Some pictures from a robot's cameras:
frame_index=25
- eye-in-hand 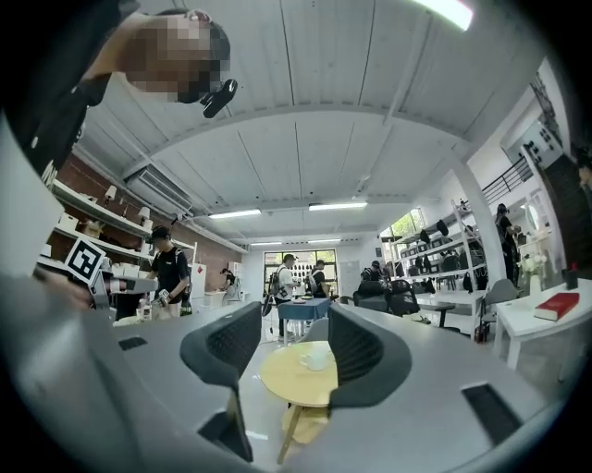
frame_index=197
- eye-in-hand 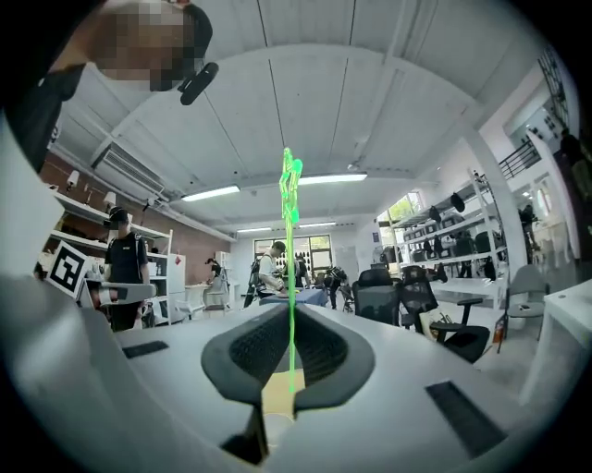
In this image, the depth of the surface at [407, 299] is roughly 1.0 meters.
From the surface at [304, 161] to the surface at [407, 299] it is 2.4 meters.
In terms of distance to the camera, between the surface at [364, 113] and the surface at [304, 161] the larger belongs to the surface at [304, 161].
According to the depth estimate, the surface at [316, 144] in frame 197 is 1.9 meters from the camera.
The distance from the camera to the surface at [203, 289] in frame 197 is 2.6 meters.
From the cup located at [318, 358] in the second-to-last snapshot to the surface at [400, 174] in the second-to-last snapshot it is 3.1 meters.
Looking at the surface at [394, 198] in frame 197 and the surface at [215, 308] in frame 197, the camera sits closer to the surface at [215, 308] in frame 197.
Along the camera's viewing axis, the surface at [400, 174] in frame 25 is 2.2 meters out.
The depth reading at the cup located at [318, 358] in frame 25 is 0.6 meters.
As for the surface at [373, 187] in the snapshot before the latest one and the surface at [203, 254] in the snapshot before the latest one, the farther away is the surface at [203, 254] in the snapshot before the latest one.
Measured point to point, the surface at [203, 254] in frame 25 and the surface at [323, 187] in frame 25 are 4.2 meters apart.
